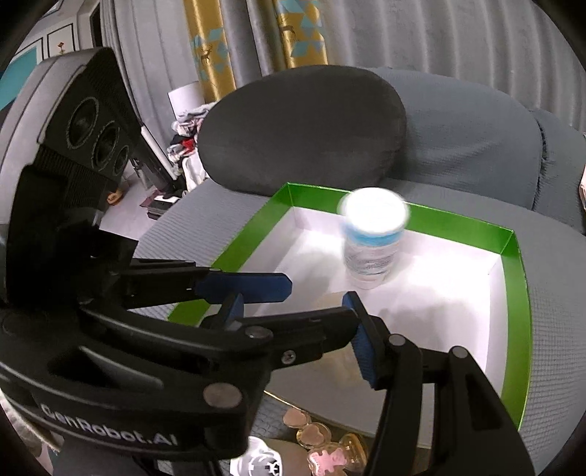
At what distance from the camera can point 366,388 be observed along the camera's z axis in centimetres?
15.0

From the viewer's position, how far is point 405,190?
344 mm

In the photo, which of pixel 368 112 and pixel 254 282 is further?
pixel 368 112

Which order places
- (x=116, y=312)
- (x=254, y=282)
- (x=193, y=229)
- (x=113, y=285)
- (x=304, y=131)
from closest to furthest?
(x=116, y=312), (x=113, y=285), (x=254, y=282), (x=304, y=131), (x=193, y=229)

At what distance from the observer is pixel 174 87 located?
37.67 inches

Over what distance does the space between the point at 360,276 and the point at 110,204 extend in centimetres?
234.2

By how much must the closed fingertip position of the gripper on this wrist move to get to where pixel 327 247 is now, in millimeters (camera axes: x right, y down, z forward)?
(39, -27, 141)

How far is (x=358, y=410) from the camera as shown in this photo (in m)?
0.138

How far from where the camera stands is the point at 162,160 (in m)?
1.078

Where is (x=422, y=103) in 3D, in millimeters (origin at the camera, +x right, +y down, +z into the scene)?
(243, -259, 319)

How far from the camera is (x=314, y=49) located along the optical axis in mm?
652

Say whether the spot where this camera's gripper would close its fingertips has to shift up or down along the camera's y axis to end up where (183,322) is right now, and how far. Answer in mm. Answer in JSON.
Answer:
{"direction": "down", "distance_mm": 32}

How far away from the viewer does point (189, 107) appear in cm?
83.6

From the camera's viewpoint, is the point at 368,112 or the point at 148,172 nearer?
the point at 368,112

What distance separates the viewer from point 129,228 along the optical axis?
1.259 metres

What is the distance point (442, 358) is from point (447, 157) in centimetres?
41.6

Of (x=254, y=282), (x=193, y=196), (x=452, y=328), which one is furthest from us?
(x=193, y=196)

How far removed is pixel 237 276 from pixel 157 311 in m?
0.195

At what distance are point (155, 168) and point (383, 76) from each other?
1.210 metres

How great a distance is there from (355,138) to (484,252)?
0.212 meters

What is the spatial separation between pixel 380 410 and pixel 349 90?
404 millimetres

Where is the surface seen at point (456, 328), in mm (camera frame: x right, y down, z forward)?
(157, 86, 163)

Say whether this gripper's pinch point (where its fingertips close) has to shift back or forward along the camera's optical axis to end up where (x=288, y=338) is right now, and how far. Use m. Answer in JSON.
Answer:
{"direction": "back", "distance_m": 0.064}

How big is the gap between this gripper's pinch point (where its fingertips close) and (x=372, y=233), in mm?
73

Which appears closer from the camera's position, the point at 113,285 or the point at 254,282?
the point at 113,285

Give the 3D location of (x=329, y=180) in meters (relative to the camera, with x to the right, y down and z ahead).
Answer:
(0.046, -0.078, 0.288)

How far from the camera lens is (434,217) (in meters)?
0.193
